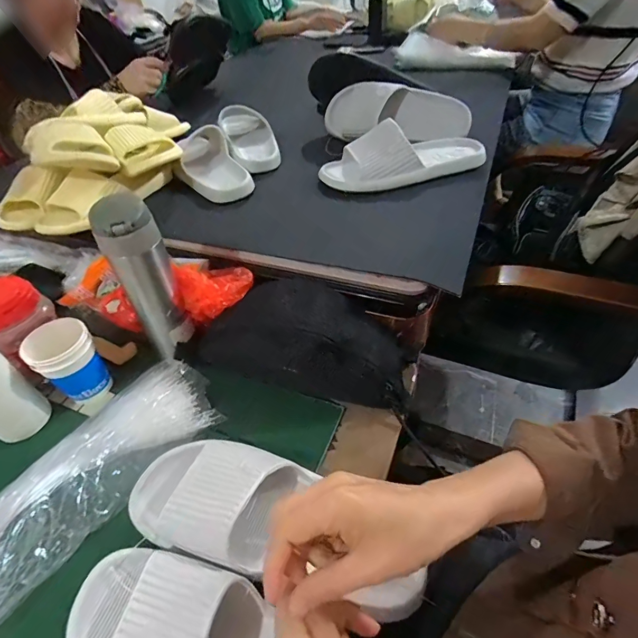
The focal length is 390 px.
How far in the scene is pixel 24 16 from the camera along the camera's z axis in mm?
1057

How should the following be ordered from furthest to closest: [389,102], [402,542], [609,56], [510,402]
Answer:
[510,402]
[609,56]
[389,102]
[402,542]

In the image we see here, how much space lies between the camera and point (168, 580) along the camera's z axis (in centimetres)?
31.4

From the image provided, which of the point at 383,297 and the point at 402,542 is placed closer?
the point at 402,542

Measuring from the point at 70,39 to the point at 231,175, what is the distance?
864mm

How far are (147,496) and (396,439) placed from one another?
0.27 meters

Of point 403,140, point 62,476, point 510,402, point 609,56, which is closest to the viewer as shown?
point 62,476

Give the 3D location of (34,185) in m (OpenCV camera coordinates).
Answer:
(-0.492, -0.230, 0.674)

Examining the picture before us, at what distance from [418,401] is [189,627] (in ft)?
3.48

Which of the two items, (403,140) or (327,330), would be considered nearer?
(327,330)

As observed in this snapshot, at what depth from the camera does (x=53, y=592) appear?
365 mm

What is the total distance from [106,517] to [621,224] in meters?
0.93

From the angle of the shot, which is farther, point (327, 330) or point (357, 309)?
point (357, 309)

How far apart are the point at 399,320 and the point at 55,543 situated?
0.45 metres

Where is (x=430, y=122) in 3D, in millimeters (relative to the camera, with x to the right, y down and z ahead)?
(217, -383, 762)

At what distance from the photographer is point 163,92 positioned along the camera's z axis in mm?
1048

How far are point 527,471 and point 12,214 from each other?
84.5cm

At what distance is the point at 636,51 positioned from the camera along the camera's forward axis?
41.64 inches

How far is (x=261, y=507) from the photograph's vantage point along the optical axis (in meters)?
0.38

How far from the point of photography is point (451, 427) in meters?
1.22

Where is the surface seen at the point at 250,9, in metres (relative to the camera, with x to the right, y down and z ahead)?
(-0.288, -1.292, 1.630)

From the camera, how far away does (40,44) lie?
1110 mm

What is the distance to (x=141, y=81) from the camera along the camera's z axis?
1009 mm
